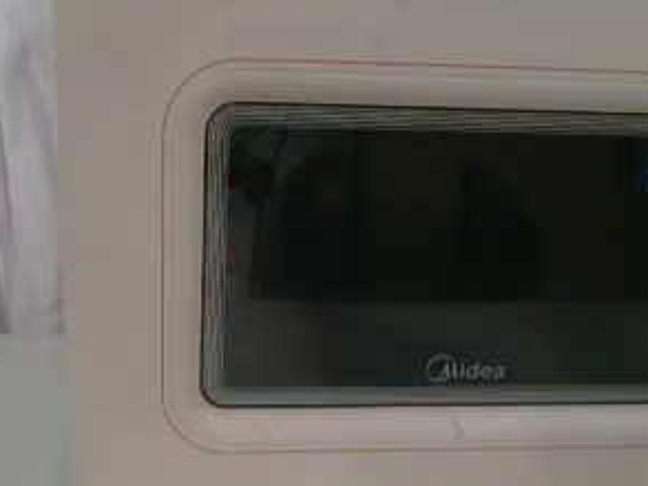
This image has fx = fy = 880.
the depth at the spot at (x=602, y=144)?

35.8 cm

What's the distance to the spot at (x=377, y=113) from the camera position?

33.4 cm

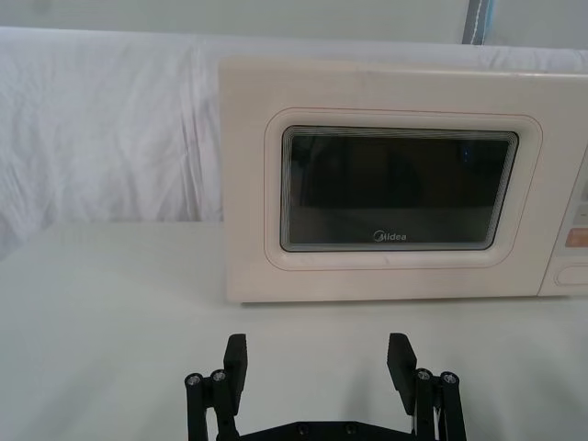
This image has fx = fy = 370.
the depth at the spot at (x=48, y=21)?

75.5 cm

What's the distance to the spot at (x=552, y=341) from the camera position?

36.2 cm

